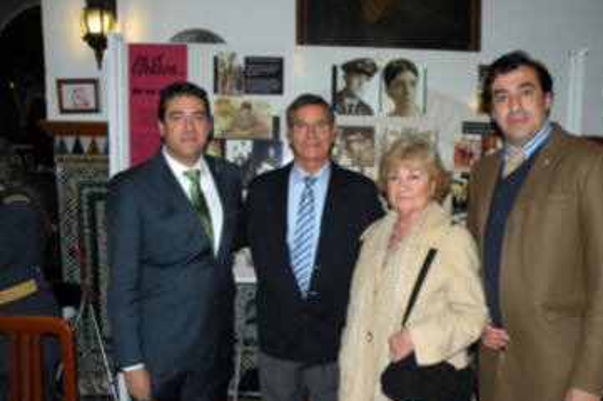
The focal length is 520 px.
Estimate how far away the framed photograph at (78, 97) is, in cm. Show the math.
Endpoints: (57, 95), (99, 95)
Physical span ~ 25.0 cm
Span in the image = 99 - 57 = 42 px
Depth = focal length * physical span / span in the image = 520 * 25.0 / 42 = 309.5 cm
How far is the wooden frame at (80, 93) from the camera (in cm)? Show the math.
Endpoints: (57, 95), (99, 95)
Physical span ~ 24.9 cm
Span in the image = 99 - 57 = 42 px
Depth = focal length * physical span / span in the image = 520 * 24.9 / 42 = 308.3 cm
